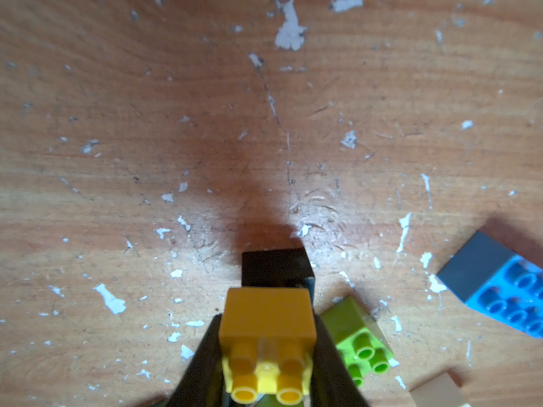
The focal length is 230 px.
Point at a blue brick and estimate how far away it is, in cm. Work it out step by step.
Location: (499, 284)
Opposite edges: (497, 320), (532, 263)
Span in the image = √((532 - 497)² + (320 - 263)²) = 67 px
Real span ≈ 3.2 cm
Distance from the camera = focal length · real span / span in the image = 230 · 3.2 / 67 = 11.0 cm
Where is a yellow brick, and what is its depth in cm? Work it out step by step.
Location: (266, 334)
Opposite edges: (220, 344), (313, 347)
Span in the image = √((313 - 220)² + (347 - 344)²) = 93 px
Real span ≈ 3.0 cm
Distance from the camera = focal length · real span / span in the image = 230 · 3.0 / 93 = 7.4 cm
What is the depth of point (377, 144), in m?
0.096
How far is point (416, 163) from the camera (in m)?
0.101
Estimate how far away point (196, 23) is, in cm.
7.5
